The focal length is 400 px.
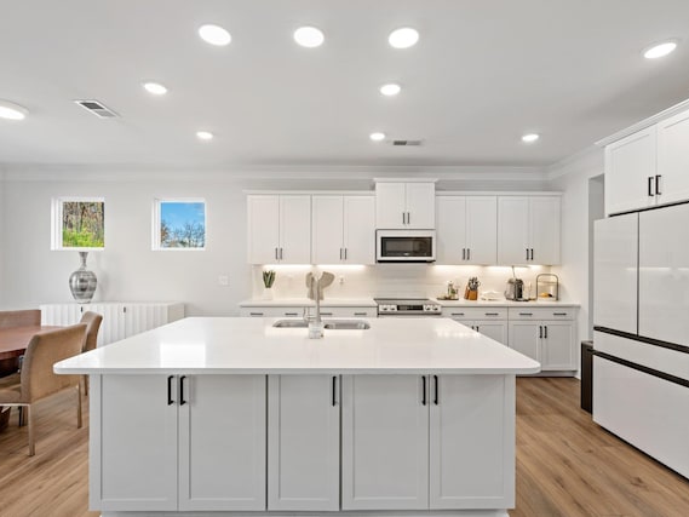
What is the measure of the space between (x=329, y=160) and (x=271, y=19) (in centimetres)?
294

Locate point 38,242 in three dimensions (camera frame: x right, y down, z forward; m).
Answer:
(-4.20, -0.22, 5.49)

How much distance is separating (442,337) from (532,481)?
1.08 meters

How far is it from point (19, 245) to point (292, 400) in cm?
547

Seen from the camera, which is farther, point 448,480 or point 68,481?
point 68,481

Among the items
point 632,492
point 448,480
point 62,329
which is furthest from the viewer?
point 62,329

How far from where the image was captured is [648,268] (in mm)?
2766

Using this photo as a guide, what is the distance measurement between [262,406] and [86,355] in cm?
92

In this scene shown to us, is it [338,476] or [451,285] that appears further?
[451,285]

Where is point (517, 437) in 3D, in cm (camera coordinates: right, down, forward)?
(139, 144, 318)

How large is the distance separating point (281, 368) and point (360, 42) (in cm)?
189

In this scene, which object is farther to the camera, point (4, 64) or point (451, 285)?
point (451, 285)

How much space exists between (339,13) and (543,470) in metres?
3.08

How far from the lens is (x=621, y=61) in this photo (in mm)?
2535

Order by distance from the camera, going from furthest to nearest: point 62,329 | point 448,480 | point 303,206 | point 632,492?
1. point 303,206
2. point 62,329
3. point 632,492
4. point 448,480

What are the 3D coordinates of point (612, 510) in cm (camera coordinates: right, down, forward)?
(151, 142, 222)

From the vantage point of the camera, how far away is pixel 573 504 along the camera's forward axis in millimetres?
2275

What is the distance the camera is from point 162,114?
11.5ft

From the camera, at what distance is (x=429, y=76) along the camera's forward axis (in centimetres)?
277

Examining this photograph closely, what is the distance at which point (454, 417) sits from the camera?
2025 millimetres

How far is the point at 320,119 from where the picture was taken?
361 centimetres

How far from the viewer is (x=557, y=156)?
16.0 feet

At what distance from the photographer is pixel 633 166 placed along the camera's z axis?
3.00 metres
